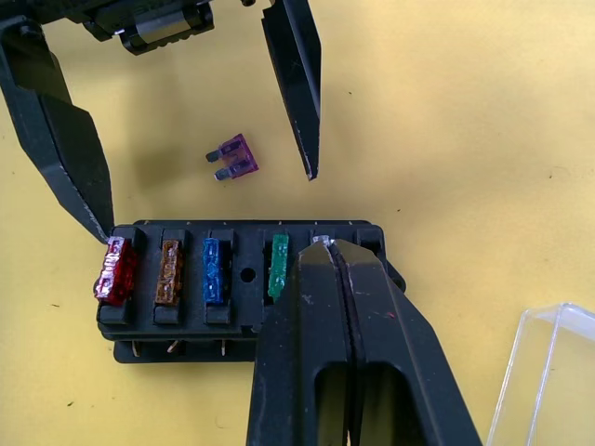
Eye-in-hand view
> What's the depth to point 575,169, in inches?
6.5 in
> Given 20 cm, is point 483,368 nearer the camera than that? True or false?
true
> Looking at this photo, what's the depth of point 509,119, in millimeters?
173 mm
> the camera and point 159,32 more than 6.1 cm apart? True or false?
true
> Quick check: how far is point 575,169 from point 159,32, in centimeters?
18.5 cm
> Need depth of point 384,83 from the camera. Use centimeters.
17.7 cm
